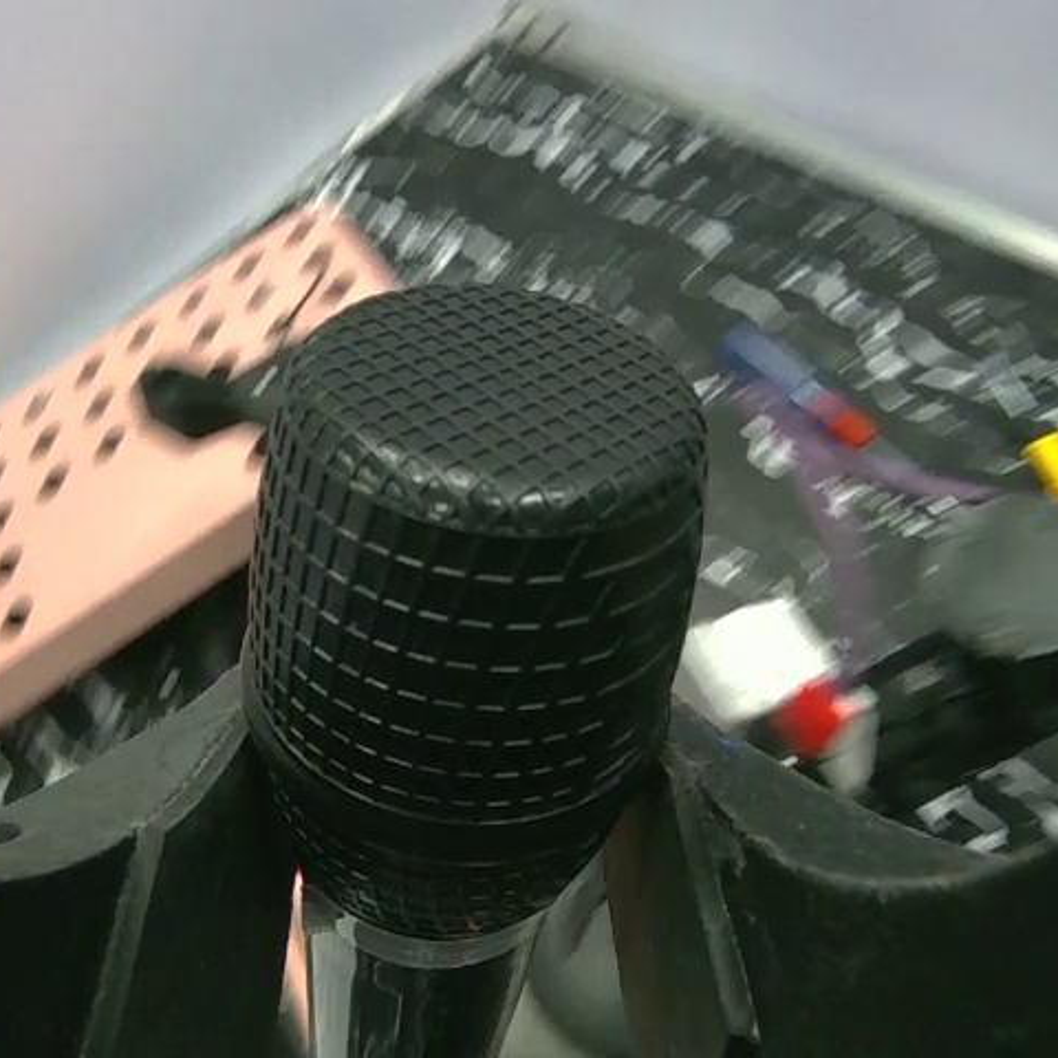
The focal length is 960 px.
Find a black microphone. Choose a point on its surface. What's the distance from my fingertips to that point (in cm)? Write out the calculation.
Where the fingertips would meet: at (450, 652), depth ≈ 14.9 cm
Black microphone: at (479, 516), depth ≈ 7.5 cm
Forward = object depth - fingertip depth = 7.5 - 14.9 = -7.4 cm
Right of the fingertips ≈ 0.3 cm
Down from the fingertips ≈ -1.9 cm
Total distance = √(forward² + right² + down²) = √((-7.4)² + 0.3² + (-1.9)²) = 7.6 cm
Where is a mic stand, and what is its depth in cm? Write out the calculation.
Position in the image: (415, 997)
Edge pixels: (308, 971), (518, 997)
Apparent size = √((518 - 308)² + (997 - 971)²) = 212 px
True size ≈ 2.9 cm
Depth = focal length × true size / apparent size = 960 × 2.9 / 212 = 13.1 cm
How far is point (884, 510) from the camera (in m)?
0.569
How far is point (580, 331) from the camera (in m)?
0.092
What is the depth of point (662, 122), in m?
0.766
